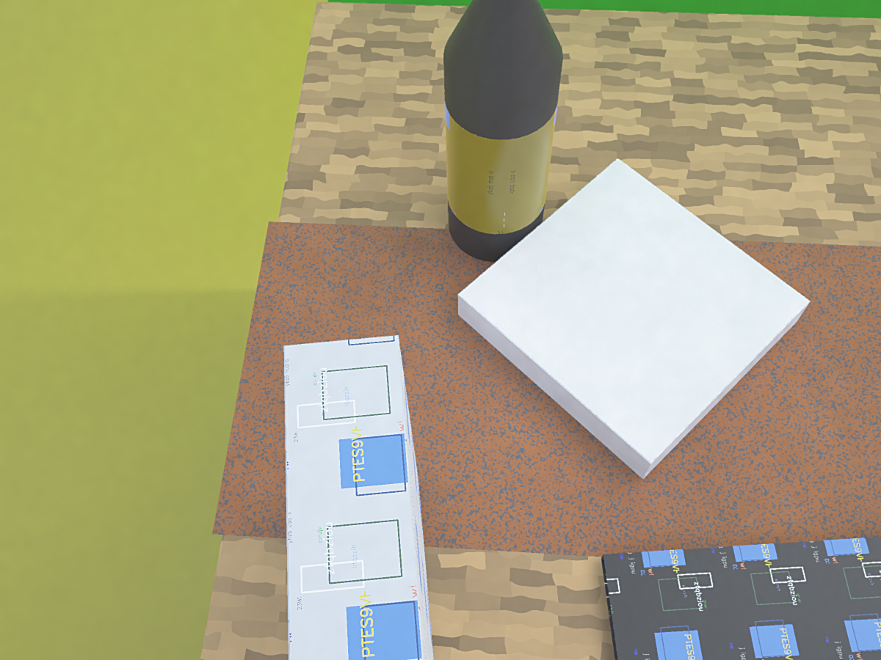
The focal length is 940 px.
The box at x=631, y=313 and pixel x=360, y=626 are 35.9 cm apart.
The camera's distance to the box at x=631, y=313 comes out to 68.2 cm.
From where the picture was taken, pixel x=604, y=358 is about 66.6 cm away.
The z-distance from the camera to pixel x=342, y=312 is 72.6 cm.
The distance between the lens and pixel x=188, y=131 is 172.8 cm.
